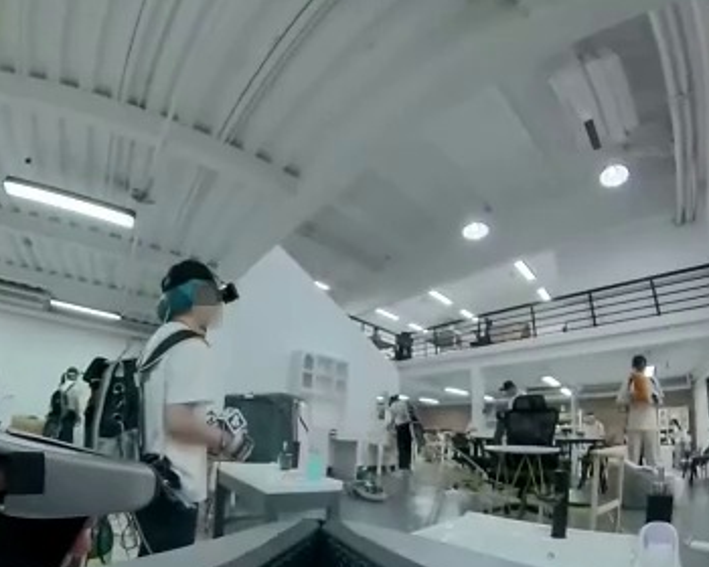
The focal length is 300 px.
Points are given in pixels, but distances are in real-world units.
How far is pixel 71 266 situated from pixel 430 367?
7.259 m

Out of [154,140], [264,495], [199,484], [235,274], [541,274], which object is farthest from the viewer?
[541,274]

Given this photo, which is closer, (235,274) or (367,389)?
(235,274)

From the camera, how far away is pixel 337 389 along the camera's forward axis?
469.4cm

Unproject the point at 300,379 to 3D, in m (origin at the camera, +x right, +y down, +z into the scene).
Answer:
(-0.778, 1.376, 4.227)

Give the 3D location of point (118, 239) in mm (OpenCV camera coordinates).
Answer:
(-2657, -644, 3042)

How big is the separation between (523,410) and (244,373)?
3229 mm

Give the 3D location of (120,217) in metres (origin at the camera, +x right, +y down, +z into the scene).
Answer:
(-1.914, -0.657, 2.229)

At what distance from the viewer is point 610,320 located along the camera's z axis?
5034 millimetres

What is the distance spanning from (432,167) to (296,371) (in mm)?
4480

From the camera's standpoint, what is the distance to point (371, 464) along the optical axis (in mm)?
4709

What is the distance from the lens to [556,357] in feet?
17.290

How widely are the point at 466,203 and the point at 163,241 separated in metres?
5.734

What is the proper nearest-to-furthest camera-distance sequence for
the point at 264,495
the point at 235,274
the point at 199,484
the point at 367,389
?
the point at 199,484
the point at 264,495
the point at 235,274
the point at 367,389

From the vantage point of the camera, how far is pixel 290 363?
4.271 m

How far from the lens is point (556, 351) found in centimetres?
531.0

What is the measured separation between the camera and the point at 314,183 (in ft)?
7.443

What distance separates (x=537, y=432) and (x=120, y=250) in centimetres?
470.0

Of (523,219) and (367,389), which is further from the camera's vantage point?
(523,219)

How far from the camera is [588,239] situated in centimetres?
567.6

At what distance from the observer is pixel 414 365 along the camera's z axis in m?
7.307

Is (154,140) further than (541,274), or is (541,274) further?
(541,274)

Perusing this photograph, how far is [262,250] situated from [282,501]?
229.6 cm
